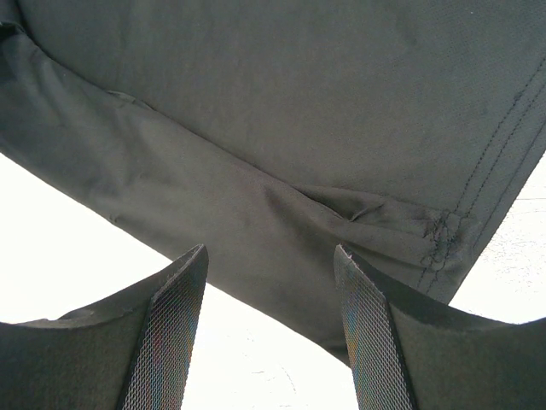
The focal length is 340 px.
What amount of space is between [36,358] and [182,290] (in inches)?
2.38

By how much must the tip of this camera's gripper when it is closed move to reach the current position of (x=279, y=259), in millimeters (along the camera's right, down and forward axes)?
(5, 15, 78)

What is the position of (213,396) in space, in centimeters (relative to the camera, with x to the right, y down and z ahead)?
(-4.7, 14.8, 26.3)

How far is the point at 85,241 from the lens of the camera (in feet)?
0.943

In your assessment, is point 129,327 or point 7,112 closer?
point 129,327

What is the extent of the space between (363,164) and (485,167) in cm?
6.4

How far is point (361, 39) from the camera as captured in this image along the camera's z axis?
0.191 meters

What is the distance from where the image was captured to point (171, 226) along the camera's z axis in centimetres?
25.3

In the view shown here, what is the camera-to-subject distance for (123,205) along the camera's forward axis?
0.865 ft

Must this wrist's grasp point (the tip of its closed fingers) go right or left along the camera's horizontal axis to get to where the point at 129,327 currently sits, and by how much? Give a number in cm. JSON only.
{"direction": "left", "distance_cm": 2.9}

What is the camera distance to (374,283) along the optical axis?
99 millimetres

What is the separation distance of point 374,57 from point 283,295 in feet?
0.523

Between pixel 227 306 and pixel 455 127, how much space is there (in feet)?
0.618

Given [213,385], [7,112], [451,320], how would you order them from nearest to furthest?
[451,320], [213,385], [7,112]

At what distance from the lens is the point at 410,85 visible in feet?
0.609

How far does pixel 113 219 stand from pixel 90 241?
38 mm

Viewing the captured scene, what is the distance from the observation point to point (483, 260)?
7.29 inches

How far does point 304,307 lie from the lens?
22.5 centimetres

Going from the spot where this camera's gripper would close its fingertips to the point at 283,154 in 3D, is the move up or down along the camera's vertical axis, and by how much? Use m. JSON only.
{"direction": "up", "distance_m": 0.054}

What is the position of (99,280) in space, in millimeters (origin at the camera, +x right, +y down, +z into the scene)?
(-151, 62, 288)

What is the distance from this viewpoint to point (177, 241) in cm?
25.3

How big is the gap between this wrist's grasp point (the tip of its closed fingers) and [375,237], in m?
0.083

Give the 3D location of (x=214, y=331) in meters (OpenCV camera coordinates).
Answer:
(-0.045, 0.093, 0.254)

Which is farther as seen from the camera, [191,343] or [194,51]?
[194,51]

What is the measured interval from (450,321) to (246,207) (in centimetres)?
17.3

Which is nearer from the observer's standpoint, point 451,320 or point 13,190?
point 451,320

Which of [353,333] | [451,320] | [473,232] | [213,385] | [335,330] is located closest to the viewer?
[451,320]
